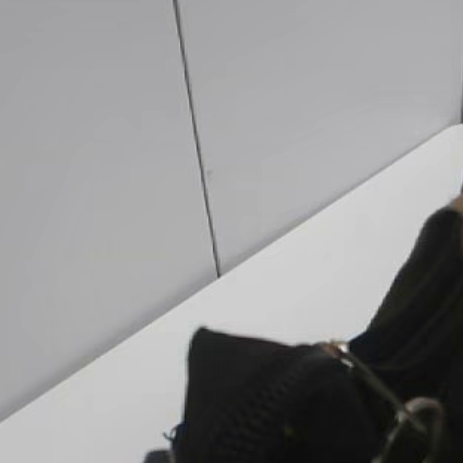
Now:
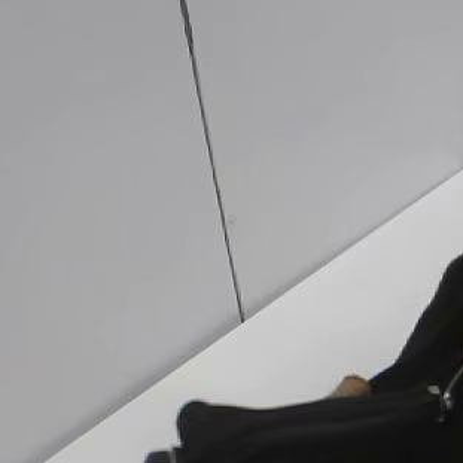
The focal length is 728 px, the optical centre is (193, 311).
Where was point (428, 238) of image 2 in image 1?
[408, 197]
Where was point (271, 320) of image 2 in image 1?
[248, 276]
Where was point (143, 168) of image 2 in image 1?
[120, 110]
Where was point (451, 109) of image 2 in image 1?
[436, 65]
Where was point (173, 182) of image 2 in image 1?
[151, 127]
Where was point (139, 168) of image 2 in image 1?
[116, 110]
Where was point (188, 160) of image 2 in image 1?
[167, 103]
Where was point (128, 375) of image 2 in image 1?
[101, 328]
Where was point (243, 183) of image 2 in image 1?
[224, 132]
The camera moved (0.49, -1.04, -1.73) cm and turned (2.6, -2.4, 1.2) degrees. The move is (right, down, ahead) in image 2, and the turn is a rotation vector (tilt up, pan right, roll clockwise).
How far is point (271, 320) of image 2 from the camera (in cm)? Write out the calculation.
Same point in image 1: (248, 276)
Lens distortion: small
Corrected for the turn = (248, 276) rotated by (-2.6, 2.4, -1.2) degrees = (278, 308)
Parallax in y = 308 - 320 = -12 px
Pixels from centre = 308 - 311 = -3 px
Depth = (focal length × move down - pixels from centre × move ahead) / parallax = (728 × (-1.04) - (-3) × (-1.73)) / (-12) = (-757.12 - 5.19) / (-12) = -762.31 / (-12) = 63.5 cm
